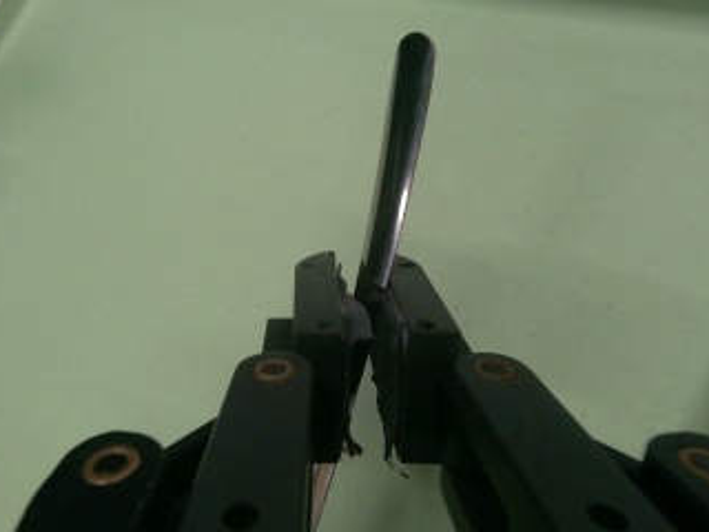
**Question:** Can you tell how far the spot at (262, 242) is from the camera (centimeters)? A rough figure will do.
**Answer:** 16 centimeters

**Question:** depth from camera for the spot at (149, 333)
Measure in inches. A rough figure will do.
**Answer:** 7 inches

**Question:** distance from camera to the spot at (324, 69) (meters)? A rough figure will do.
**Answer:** 0.17 meters

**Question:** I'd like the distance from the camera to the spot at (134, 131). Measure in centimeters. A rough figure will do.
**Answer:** 20 centimeters

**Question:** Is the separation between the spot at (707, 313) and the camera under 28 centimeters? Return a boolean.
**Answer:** True

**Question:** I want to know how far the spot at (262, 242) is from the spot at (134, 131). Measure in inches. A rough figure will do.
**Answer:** 4 inches

